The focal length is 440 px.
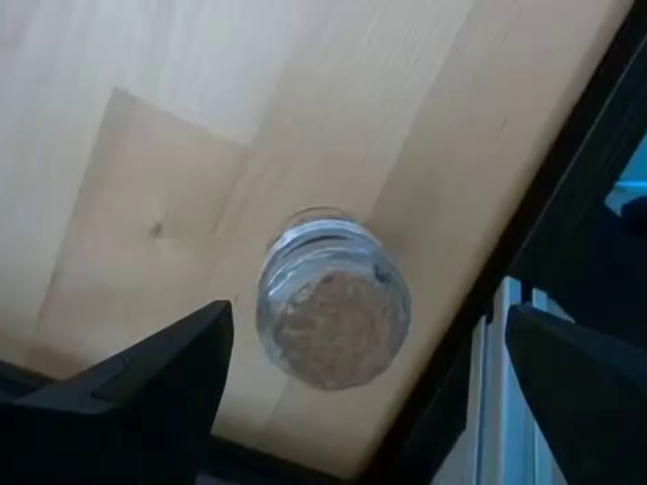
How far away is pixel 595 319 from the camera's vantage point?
175mm

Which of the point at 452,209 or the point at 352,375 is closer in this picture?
the point at 352,375

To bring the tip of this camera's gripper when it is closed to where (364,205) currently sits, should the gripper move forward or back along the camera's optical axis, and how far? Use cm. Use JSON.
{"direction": "forward", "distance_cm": 5.0}

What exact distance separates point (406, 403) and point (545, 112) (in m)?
0.126

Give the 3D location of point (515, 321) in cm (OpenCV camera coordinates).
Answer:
(4.5, 1.9, 10.2)

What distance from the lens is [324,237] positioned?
0.115m

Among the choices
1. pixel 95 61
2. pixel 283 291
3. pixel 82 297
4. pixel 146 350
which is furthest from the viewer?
pixel 82 297

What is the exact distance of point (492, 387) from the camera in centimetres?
15.0

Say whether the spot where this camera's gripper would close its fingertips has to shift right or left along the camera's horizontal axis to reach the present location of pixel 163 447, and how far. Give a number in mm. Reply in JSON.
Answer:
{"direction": "left", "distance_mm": 36}

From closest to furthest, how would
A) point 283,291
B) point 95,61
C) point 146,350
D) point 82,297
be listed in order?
point 146,350 < point 283,291 < point 95,61 < point 82,297

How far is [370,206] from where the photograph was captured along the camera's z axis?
159 mm

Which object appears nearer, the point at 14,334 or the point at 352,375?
the point at 352,375

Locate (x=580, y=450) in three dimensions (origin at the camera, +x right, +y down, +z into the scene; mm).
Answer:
(47, 38, 79)

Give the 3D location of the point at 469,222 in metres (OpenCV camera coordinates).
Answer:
(0.055, -0.007, 0.164)

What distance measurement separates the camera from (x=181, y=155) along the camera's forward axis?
0.149 metres

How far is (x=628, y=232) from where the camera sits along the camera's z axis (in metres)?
0.166

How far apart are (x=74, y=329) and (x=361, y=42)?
0.483 ft

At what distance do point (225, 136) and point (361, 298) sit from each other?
0.262 ft

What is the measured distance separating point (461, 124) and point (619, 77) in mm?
55

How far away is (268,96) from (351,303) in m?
0.081

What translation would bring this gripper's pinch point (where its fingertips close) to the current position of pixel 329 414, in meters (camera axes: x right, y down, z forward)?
(-0.007, 0.052, 0.073)

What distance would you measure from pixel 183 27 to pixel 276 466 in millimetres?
173

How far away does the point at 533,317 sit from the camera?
0.096 m

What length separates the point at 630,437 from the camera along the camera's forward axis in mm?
68

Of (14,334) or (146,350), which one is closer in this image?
(146,350)

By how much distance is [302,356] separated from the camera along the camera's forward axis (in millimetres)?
104

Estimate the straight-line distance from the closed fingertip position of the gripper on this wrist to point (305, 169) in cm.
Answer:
6.6
